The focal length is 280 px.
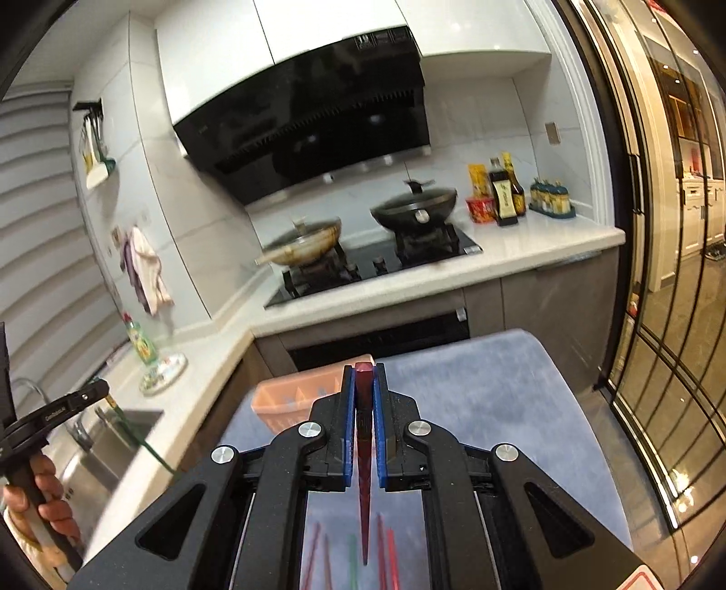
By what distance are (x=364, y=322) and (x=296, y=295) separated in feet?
0.93

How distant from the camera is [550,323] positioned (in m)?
0.81

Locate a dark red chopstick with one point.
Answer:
[364, 481]

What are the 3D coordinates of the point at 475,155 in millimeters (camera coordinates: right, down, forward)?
(510, -689, 1095)

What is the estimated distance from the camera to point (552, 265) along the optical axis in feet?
2.34

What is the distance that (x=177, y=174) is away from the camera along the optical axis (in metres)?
0.78

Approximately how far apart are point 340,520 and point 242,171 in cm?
123.1

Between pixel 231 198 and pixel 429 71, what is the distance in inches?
42.86

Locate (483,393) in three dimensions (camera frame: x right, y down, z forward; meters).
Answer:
(0.201, 0.150, 0.431)

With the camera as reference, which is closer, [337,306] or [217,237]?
[337,306]

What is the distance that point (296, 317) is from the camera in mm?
835

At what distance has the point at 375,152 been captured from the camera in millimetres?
1054

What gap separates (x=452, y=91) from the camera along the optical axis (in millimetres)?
961

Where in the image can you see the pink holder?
(285, 400)

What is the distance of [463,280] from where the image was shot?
75.1 centimetres

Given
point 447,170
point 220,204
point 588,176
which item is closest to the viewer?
point 588,176

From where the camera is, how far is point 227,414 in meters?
0.65

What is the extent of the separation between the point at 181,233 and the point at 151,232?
0.12 meters

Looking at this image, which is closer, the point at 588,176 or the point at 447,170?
the point at 588,176
